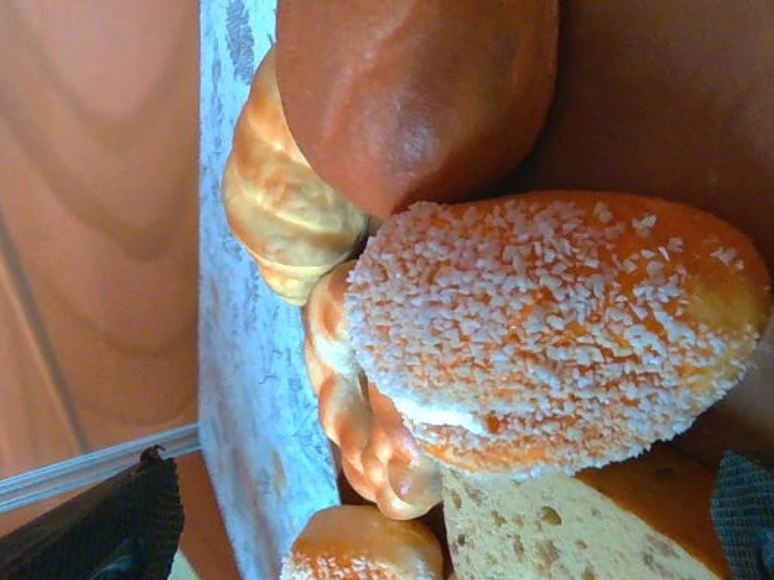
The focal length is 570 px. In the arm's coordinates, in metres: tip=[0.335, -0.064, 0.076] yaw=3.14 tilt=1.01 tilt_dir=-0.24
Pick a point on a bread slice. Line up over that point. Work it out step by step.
Bread slice: pixel (612, 552)
Going straight down, the gripper lands at: (534, 451)
Offset right in the picture ≈ 0.005 m
Offset up in the picture ≈ -0.028 m
Picture right, in the arm's axes = (cos(yaw), sin(yaw)) = (cos(3.14), sin(3.14)) = (-1.000, 0.002)
Picture up, in the arm's axes = (-sin(yaw), cos(yaw)) = (-0.002, -1.000)
Move = offset right · picture right + offset up · picture up = 0.005 · (-1.000, 0.002) + (-0.028) · (-0.002, -1.000) = (-0.005, 0.028) m
New position = tip + move = (0.335, -0.064) + (-0.005, 0.028) = (0.330, -0.036) m
Distance to move = √((-0.005)² + 0.028²) = 0.028 m
Lined up before the move (within 0.02 m)? 0.028 ≥ 0.02, so no
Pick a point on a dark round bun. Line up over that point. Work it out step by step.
Dark round bun: pixel (414, 54)
Going straight down, the gripper lands at: (534, 451)
Offset right in the picture ≈ -0.037 m
Offset up in the picture ≈ 0.072 m
Picture right, in the arm's axes = (cos(yaw), sin(yaw)) = (cos(3.14), sin(3.14)) = (-1.000, 0.002)
Picture up, in the arm's axes = (-sin(yaw), cos(yaw)) = (-0.002, -1.000)
Move = offset right · picture right + offset up · picture up = -0.037 · (-1.000, 0.002) + 0.072 · (-0.002, -1.000) = (0.037, -0.072) m
New position = tip + move = (0.335, -0.064) + (0.037, -0.072) = (0.372, -0.136) m
Distance to move = √(0.037² + (-0.072)²) = 0.081 m
Lined up before the move (within 0.02 m)? 0.081 ≥ 0.02, so no
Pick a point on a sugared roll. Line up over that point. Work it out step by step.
Sugared roll: pixel (553, 325)
Going straight down, the gripper lands at: (534, 451)
Offset right in the picture ≈ 0.004 m
Offset up in the picture ≈ 0.026 m
Picture right, in the arm's axes = (cos(yaw), sin(yaw)) = (cos(3.14), sin(3.14)) = (-1.000, 0.002)
Picture up, in the arm's axes = (-sin(yaw), cos(yaw)) = (-0.002, -1.000)
Move = offset right · picture right + offset up · picture up = 0.004 · (-1.000, 0.002) + 0.026 · (-0.002, -1.000) = (-0.004, -0.026) m
New position = tip + move = (0.335, -0.064) + (-0.004, -0.026) = (0.331, -0.090) m
Distance to move = √((-0.004)² + (-0.026)²) = 0.026 m
Lined up before the move (within 0.02 m)? 0.026 ≥ 0.02, so no
